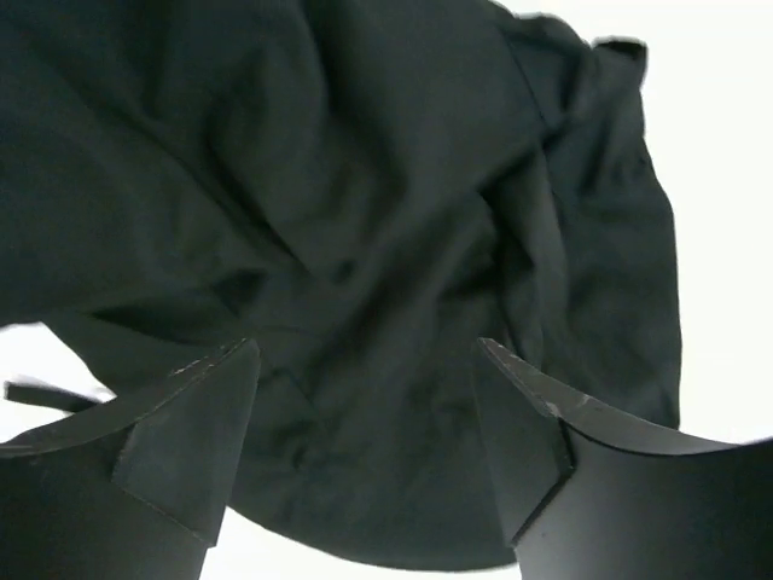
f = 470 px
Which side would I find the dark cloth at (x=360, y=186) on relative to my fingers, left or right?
left
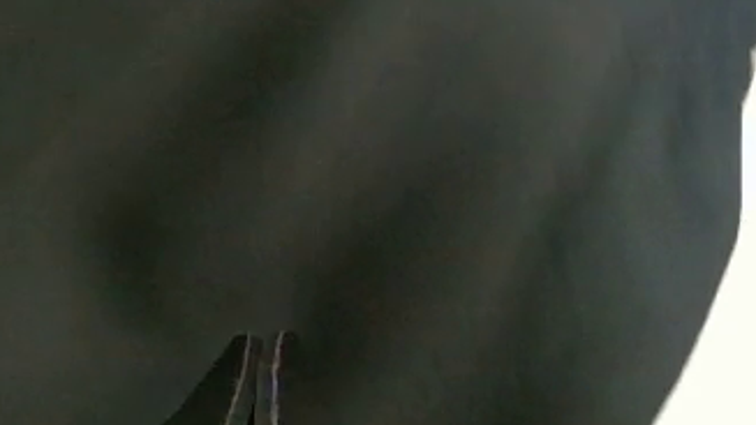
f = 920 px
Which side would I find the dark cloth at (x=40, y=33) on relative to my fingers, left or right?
left
